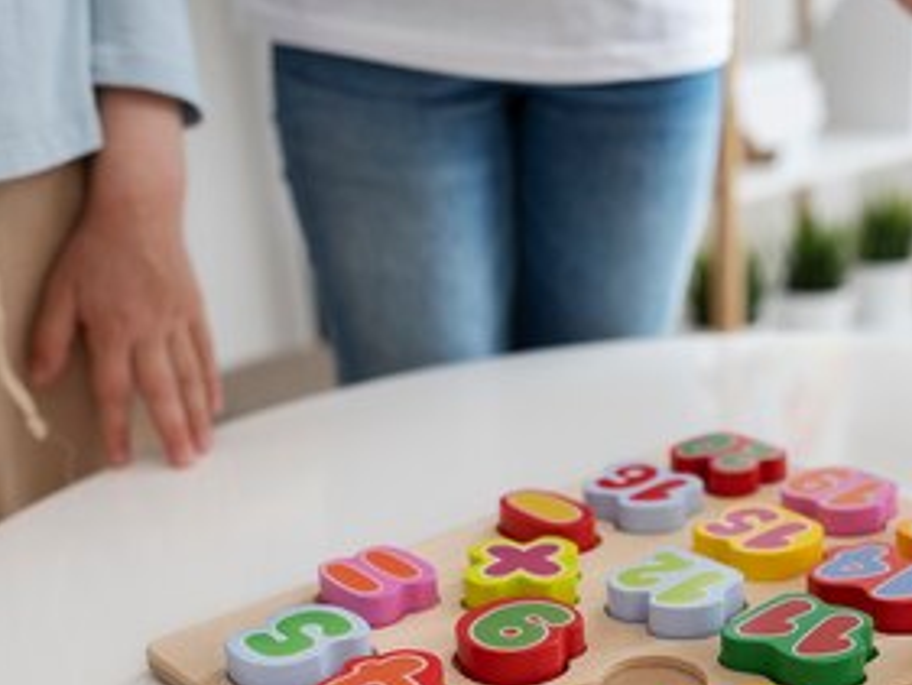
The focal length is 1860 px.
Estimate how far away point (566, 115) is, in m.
0.982
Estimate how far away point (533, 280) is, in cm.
105.9
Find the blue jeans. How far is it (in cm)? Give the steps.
Pixel: (491, 206)
Endpoints: (296, 206), (705, 206)
Size in pixels = 705 − 296 = 409 px
Real size ≈ 22.0 cm
Depth = focal length × real size ÷ size in pixels = 1860 × 22.0 ÷ 409 = 100.0 cm
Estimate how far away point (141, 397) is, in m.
0.883
